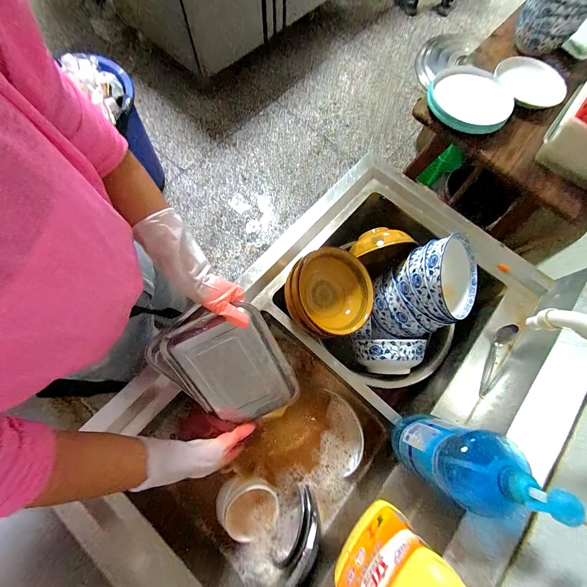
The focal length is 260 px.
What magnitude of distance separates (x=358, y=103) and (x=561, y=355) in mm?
2420

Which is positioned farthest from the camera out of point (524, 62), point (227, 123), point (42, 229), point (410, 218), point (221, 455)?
point (227, 123)

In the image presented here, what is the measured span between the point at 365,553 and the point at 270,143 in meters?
2.193

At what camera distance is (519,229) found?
101.1 cm

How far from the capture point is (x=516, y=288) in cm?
64.7

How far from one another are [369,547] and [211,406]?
0.354 metres

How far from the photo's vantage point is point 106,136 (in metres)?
0.337

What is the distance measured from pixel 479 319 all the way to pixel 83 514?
35.68 inches

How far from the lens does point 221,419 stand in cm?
55.3

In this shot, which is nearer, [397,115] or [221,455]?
[221,455]

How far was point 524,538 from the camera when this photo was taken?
0.361m

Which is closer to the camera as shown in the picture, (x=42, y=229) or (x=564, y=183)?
(x=42, y=229)

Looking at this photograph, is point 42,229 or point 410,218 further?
point 410,218

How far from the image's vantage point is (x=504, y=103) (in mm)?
908

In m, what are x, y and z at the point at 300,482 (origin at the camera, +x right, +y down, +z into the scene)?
(0.017, 0.440, 0.617)

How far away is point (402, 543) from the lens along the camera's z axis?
1.219 ft

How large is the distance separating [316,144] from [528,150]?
1.488 m

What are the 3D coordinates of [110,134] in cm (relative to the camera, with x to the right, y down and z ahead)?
(-23.9, -20.7, 34.5)

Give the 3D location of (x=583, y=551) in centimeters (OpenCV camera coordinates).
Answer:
(34.0, 30.2, 31.0)

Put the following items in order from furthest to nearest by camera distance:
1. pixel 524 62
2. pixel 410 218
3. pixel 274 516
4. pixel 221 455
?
pixel 524 62, pixel 410 218, pixel 274 516, pixel 221 455

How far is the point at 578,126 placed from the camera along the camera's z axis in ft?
2.407

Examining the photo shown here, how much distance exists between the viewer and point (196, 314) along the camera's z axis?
496 millimetres

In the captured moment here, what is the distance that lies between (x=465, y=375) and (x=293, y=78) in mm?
2651
